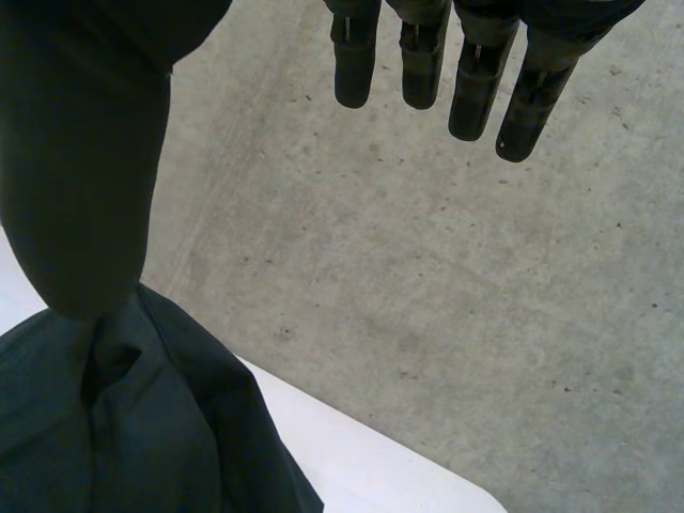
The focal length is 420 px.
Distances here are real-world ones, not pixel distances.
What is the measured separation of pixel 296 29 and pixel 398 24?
0.507ft

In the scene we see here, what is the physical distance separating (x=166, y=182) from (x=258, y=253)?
0.635ft

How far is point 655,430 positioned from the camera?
2.120 feet

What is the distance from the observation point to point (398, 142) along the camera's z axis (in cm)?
64.4

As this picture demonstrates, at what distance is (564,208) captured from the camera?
0.63m

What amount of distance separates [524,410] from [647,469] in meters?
0.21

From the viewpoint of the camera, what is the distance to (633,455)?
2.148ft

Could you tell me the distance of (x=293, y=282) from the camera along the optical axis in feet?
2.25

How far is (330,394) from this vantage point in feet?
2.29

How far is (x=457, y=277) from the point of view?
0.66 meters

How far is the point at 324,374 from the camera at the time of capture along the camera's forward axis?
0.70 meters

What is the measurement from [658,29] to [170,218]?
2.561 ft

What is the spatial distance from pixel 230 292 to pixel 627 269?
24.38 inches

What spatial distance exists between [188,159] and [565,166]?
58.5cm

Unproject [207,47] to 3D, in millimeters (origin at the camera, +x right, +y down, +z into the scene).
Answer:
(-206, -324, 660)

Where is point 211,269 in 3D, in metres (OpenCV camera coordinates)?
(-0.211, 0.028, 0.700)

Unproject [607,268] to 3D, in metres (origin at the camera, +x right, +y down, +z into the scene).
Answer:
(0.405, 0.024, 0.629)

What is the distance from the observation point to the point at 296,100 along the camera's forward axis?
655mm
